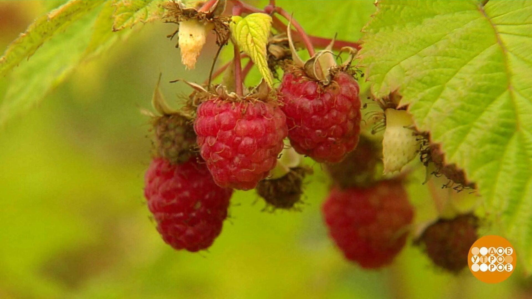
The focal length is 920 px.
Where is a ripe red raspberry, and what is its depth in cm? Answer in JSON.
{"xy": [322, 115], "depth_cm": 18.8}
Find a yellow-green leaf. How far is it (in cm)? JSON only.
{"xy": [253, 40], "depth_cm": 18.1}
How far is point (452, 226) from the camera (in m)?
0.26
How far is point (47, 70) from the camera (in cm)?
25.6
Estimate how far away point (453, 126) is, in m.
0.18
